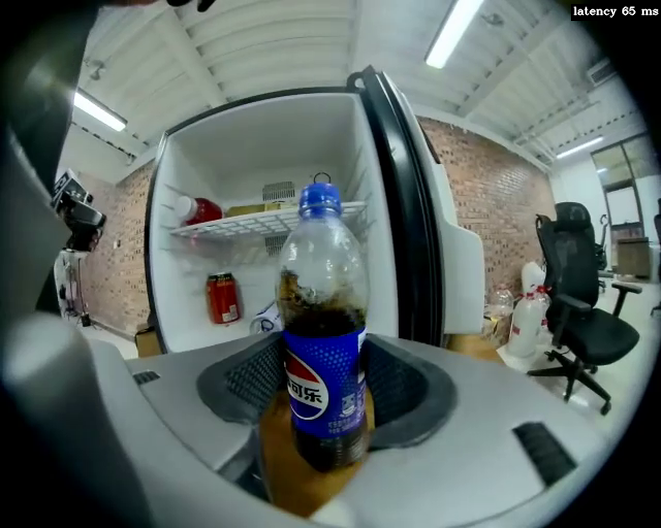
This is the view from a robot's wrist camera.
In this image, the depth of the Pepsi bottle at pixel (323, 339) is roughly 7.5 cm.
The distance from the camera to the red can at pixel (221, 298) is 30.4 cm.
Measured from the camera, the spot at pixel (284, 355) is 8.8 cm away.
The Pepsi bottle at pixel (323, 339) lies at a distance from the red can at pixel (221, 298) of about 33.4 cm.
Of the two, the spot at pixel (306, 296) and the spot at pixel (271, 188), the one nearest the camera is the spot at pixel (306, 296).
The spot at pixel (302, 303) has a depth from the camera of 7.8 cm.
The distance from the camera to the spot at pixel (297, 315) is 7.9 cm.
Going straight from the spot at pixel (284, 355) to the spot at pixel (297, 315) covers 3.4 cm.
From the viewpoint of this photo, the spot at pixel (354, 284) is 8.4 cm away.
